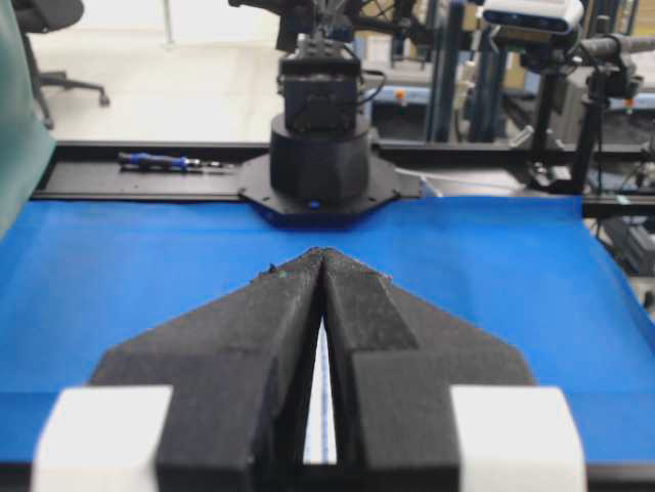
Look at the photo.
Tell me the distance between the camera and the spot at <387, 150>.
0.966m.
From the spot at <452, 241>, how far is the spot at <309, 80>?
0.252m.
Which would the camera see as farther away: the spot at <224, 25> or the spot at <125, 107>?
The spot at <224, 25>.
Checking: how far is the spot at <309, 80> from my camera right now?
0.756m.
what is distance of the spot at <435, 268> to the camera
0.719m.
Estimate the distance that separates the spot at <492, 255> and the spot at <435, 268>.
0.073m.
